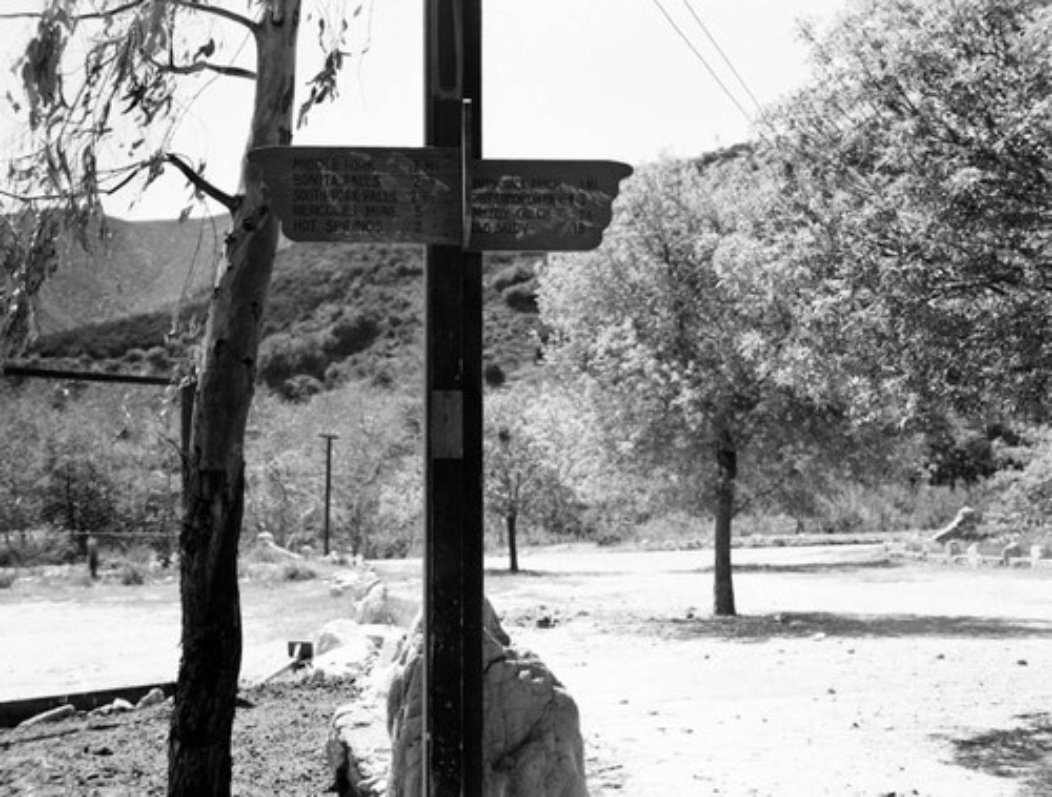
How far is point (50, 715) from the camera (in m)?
7.84
